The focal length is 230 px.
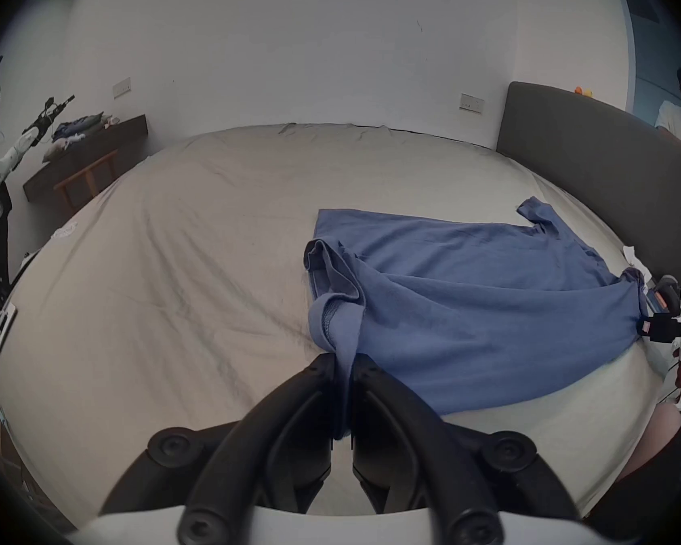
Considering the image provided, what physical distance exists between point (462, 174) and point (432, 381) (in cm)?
61.7

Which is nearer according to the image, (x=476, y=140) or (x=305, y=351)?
(x=305, y=351)

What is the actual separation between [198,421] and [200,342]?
0.247 feet

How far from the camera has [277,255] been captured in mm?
277

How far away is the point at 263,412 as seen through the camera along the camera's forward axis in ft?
0.209

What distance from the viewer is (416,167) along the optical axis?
56.8cm

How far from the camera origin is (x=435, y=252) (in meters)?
0.289

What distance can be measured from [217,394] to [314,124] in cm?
124.4

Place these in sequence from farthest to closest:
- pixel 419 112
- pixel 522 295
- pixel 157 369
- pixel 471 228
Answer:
pixel 419 112 → pixel 471 228 → pixel 522 295 → pixel 157 369

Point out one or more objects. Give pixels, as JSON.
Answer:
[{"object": "headboard", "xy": [610, 166]}]

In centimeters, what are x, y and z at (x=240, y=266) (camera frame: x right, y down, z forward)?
(-12.1, -0.6, 26.1)

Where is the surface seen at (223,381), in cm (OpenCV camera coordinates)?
(-9.7, 9.2, 16.2)

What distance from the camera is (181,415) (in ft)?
0.440

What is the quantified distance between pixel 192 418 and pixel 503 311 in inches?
12.51

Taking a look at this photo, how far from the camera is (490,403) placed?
149 millimetres

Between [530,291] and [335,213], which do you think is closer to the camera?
[530,291]

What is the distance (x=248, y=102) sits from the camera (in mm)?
921

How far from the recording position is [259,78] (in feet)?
2.753
